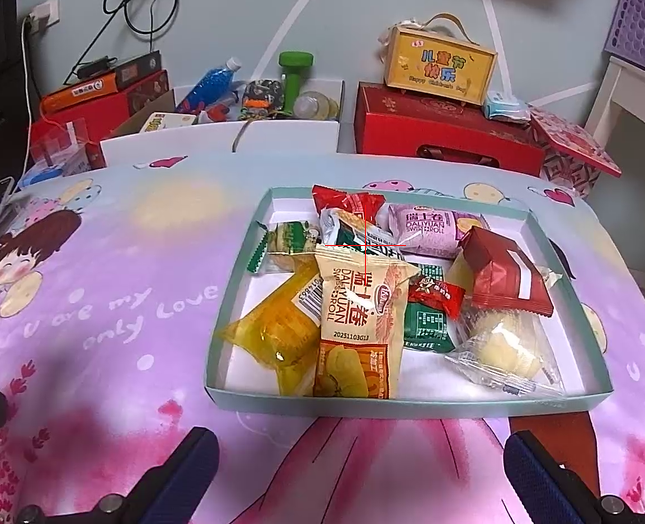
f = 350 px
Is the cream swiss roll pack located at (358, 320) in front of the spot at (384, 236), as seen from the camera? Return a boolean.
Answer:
True
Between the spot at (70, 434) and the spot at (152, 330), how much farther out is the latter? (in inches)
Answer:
Approximately 2.7 inches
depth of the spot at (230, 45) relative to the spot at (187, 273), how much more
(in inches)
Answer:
Approximately 13.9 inches
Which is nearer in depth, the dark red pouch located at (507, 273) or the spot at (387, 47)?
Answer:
The dark red pouch located at (507, 273)
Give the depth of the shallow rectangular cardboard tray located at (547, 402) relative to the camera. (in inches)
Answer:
Approximately 6.9 inches
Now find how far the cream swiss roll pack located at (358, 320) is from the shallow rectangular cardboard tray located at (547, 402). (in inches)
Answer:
Approximately 5.4 inches
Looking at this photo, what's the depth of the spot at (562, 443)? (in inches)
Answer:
Approximately 6.8 inches
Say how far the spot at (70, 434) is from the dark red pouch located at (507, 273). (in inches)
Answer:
Approximately 12.8 inches
